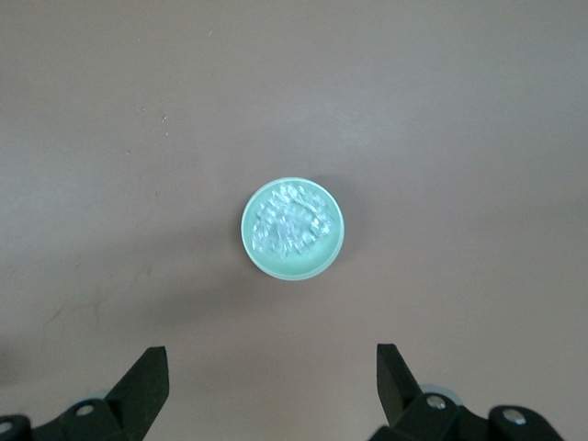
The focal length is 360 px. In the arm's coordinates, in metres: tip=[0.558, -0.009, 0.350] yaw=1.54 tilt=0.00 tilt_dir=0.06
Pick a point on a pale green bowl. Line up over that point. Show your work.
Pale green bowl: pixel (295, 266)
Spot straight below the gripper: (285, 237)
Offset right in the image ≈ 0.012 m
Offset up in the image ≈ -0.041 m
Image right, in the arm's axes = (cos(yaw), sin(yaw)) = (cos(1.54), sin(1.54)) = (0.031, 1.000)
Image up, in the arm's axes = (-sin(yaw), cos(yaw)) = (-1.000, 0.031)
Move = offset right × image right + offset up × image up = 0.012 × (0.031, 1.000) + (-0.041) × (-1.000, 0.031) = (0.041, 0.011) m
New position = tip + move = (0.558, -0.009) + (0.041, 0.011) = (0.599, 0.002) m
Length of the move = √(0.041² + 0.011²) = 0.042 m
Lined up before moving (within 0.02 m)? 0.042 ≥ 0.02, so no
